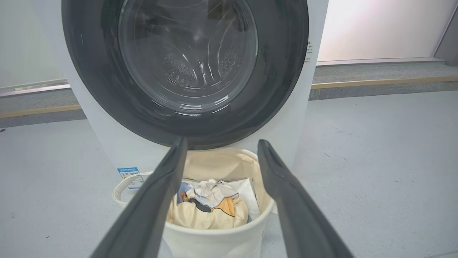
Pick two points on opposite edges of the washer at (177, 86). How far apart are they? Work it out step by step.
True size ≈ 60.4 cm
Opposite edges: (71, 86), (310, 86)
Apparent size = 310 - 71 = 239 px
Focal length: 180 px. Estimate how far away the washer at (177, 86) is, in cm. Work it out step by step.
Distance = focal length × true size / apparent size = 180 × 60.4 / 239 = 45.5 cm
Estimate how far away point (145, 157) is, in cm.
55.5
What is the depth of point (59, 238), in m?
0.540
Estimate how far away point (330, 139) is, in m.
0.879
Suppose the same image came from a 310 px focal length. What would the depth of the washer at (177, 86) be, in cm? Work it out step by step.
Distance = focal length × true size / apparent size = 310 × 60.4 / 239 = 78.3 cm
